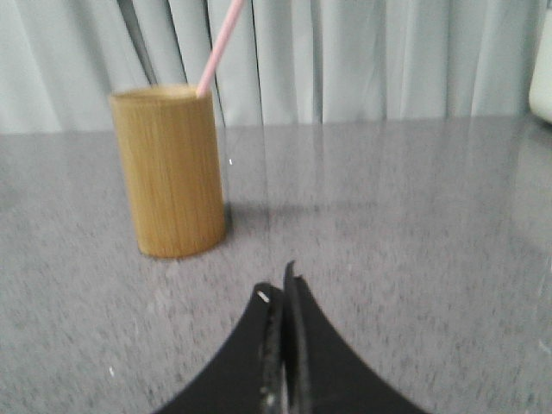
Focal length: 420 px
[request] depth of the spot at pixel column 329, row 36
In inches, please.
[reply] ~27.4in
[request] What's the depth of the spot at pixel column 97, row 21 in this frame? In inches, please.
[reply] ~28.2in
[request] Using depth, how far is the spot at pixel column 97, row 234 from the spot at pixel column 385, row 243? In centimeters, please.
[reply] ~27.3cm
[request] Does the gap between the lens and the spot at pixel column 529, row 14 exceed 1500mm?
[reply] no
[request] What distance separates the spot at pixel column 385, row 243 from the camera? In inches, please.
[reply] ~14.4in
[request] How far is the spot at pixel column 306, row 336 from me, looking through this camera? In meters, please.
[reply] ~0.084m
